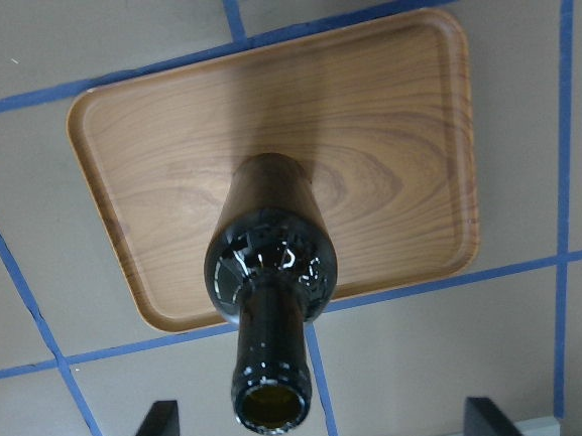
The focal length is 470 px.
Tell me the distance between the camera and the tray at (365, 101). Use metres.
0.36

Which way is the tray at (365, 101), left or right of the gripper jaws?
right

Up or down from the gripper's aim in the wrist cam: how far to the tray at (365, 101) (metres)?
0.15 up

